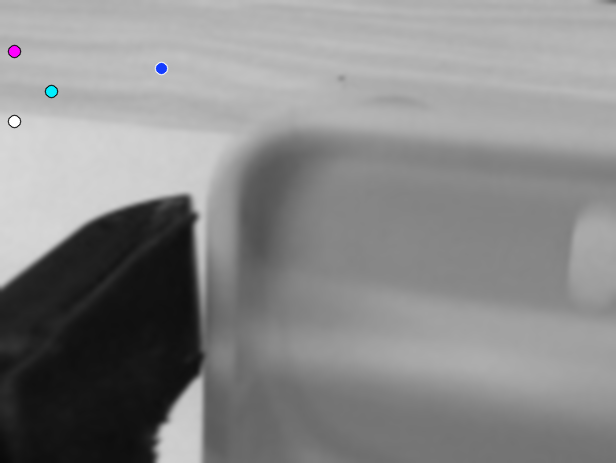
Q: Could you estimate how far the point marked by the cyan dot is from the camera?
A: Approximately 29.5cm.
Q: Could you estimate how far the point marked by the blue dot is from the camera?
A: Estimated at 29.1cm.
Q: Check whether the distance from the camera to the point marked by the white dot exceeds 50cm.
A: No
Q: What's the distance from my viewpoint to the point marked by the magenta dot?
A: 30.8cm or so.
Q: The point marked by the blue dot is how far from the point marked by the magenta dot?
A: The distance is about 6.1cm.
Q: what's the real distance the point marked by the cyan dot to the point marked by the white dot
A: I get 3.7cm.
